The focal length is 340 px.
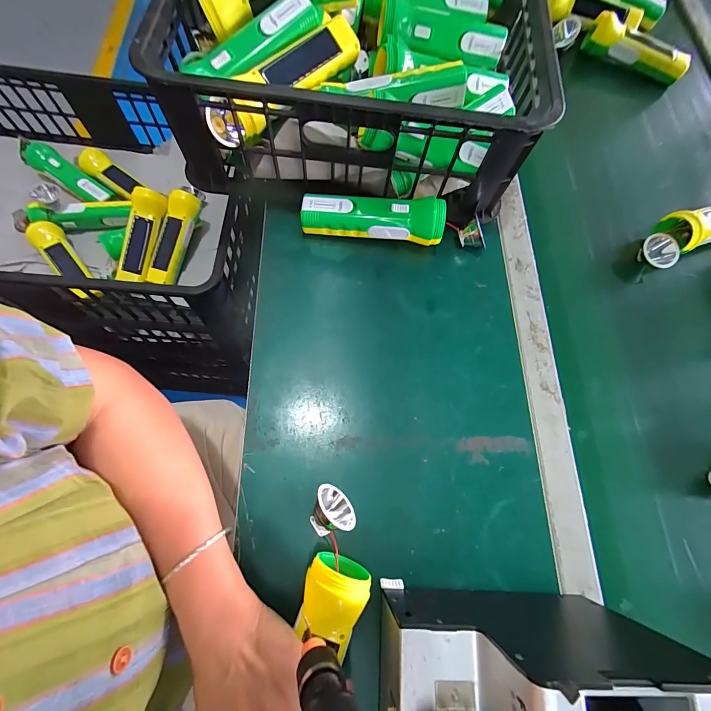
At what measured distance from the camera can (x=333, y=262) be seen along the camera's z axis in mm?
408

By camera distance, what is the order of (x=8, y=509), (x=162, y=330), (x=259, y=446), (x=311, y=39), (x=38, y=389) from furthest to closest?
(x=162, y=330) → (x=311, y=39) → (x=259, y=446) → (x=38, y=389) → (x=8, y=509)

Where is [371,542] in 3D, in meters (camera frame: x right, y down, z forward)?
(0.015, 0.172, 0.313)

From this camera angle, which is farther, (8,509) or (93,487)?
(93,487)

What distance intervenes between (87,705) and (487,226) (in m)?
0.53

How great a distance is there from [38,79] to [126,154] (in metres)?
0.15

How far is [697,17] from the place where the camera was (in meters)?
0.64

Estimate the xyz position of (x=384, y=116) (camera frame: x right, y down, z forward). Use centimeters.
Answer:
(2.7, -22.1, 31.6)

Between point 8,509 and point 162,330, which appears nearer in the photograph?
point 8,509

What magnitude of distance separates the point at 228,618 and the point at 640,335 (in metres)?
0.93

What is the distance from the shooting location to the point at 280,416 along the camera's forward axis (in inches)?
13.46

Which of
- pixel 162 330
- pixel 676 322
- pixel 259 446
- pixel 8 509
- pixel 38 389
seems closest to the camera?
pixel 8 509

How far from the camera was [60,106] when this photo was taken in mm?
628

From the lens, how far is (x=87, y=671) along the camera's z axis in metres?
0.18

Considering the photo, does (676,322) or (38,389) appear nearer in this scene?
(38,389)

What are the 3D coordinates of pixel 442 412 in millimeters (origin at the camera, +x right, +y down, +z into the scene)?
(91, 59, 355)

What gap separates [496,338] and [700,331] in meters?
0.64

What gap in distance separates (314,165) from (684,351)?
901mm

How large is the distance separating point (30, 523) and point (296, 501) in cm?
18.9

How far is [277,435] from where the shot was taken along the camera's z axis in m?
0.34

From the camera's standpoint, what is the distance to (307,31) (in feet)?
1.23

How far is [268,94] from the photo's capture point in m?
0.31

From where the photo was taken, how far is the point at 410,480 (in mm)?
333
